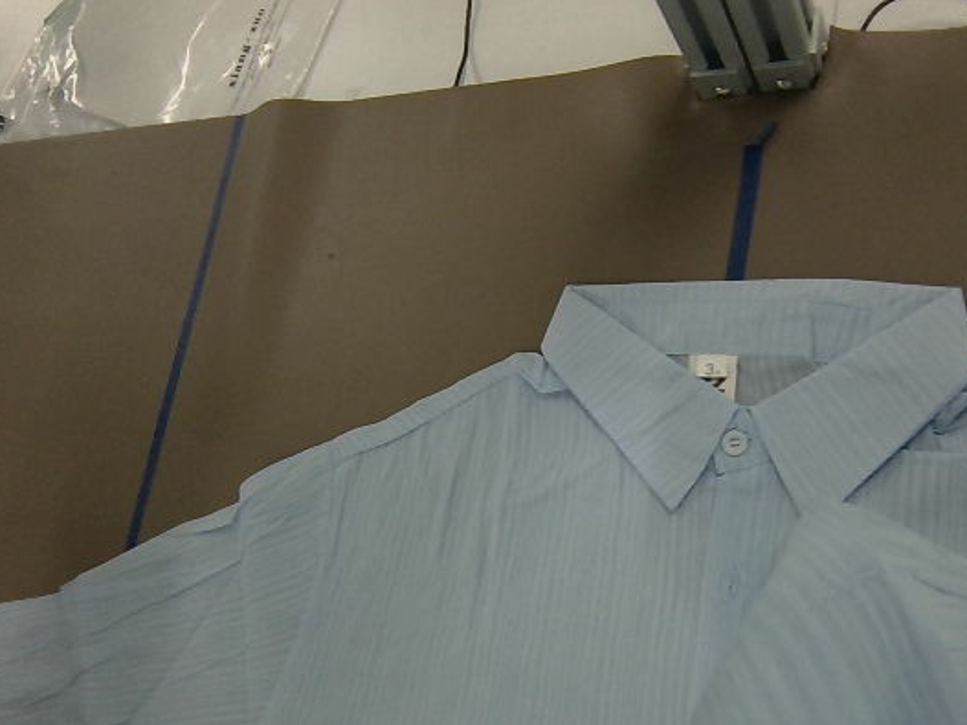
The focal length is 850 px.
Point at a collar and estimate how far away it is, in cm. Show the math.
Position in the image: (890, 345)
Edges: (575, 397), (957, 391)
Apparent size = sqrt((957 - 575)**2 + (397 - 391)**2) = 382 px
Real size ~ 18.5 cm
Distance from the camera = focal length * real size / apparent size = 850 * 18.5 / 382 = 41.2 cm
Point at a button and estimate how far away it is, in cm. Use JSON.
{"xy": [734, 443], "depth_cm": 41.3}
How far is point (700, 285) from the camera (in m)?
0.442
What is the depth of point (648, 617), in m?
0.412
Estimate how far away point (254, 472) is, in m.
0.545
